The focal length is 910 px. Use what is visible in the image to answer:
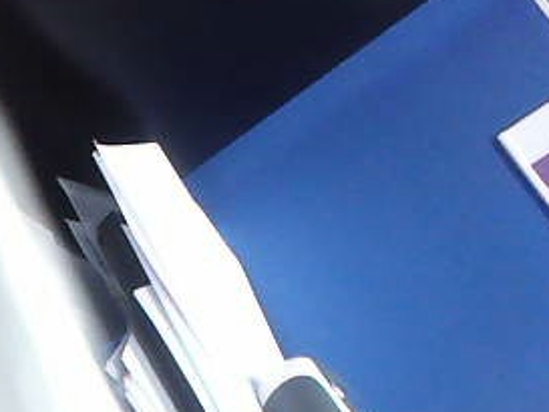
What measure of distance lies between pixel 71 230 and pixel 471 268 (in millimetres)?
302

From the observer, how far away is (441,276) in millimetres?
676

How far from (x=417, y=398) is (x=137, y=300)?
0.937ft

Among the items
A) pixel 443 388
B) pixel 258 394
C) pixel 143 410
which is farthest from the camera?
pixel 443 388

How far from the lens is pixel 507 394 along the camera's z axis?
664 mm

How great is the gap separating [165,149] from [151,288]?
0.184 meters

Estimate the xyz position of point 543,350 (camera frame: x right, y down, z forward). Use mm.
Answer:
(186, 102, 667)

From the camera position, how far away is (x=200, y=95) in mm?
595

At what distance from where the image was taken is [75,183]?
56.0cm

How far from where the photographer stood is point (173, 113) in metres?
0.593

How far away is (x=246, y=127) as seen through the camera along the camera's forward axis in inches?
25.93

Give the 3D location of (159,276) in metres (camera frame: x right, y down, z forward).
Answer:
(-0.058, 0.036, 0.458)

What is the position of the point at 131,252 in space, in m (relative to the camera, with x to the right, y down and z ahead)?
(-0.074, 0.024, 0.467)

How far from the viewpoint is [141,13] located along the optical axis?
0.498 meters

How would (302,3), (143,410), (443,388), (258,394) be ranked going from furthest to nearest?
(443,388) > (302,3) > (258,394) > (143,410)

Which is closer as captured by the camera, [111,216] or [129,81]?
[111,216]

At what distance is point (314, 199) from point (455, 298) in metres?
0.122

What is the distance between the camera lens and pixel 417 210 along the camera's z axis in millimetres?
682

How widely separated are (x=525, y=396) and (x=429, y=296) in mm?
95

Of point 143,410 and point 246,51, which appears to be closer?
point 143,410

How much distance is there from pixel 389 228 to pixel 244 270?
0.110 metres

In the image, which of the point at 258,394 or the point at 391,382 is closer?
the point at 258,394

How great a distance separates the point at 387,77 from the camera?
2.269ft
